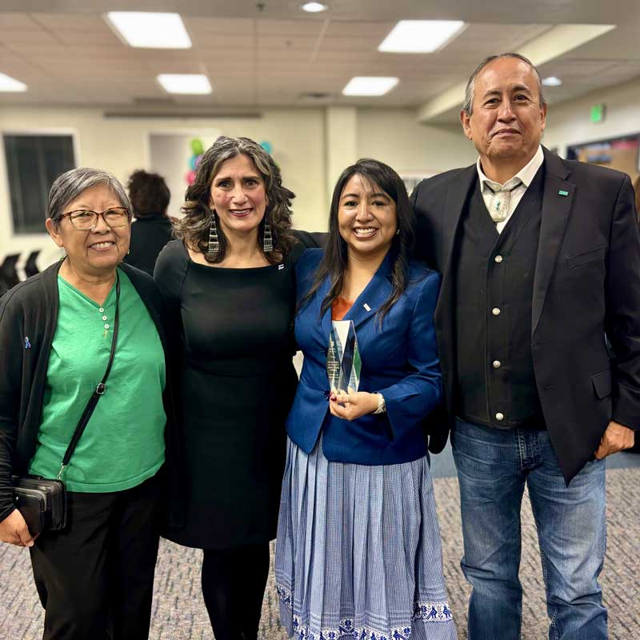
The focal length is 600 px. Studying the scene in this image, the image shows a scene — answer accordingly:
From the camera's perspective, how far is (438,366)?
5.11 feet

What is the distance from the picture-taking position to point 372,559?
1.52 m

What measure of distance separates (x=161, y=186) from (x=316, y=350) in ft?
7.92

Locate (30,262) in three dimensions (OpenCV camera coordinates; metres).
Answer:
(-3.87, -0.78, 7.97)

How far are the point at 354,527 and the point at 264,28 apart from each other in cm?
519

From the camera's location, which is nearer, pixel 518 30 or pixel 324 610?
pixel 324 610

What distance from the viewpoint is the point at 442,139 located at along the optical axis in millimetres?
10922

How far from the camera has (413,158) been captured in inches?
428

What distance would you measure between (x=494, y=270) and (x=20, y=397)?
3.91 feet

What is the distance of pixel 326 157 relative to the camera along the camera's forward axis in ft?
34.8

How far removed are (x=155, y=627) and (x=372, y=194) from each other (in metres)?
1.70

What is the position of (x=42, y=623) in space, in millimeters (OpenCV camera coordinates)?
(-1014, 1110, 2178)

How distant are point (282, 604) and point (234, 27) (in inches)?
206

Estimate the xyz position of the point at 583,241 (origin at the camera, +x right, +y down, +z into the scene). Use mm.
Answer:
(634, -189, 1432)

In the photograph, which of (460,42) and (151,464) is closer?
(151,464)

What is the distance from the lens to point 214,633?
1846 millimetres

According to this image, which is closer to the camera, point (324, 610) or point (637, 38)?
point (324, 610)

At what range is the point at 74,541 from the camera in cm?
145

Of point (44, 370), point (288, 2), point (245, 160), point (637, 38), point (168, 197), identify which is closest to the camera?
point (44, 370)

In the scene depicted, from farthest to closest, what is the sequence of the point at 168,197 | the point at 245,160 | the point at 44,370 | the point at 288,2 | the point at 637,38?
the point at 637,38
the point at 288,2
the point at 168,197
the point at 245,160
the point at 44,370

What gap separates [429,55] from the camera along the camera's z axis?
21.6ft

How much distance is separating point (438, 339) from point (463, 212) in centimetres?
34

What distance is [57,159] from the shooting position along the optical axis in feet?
33.5
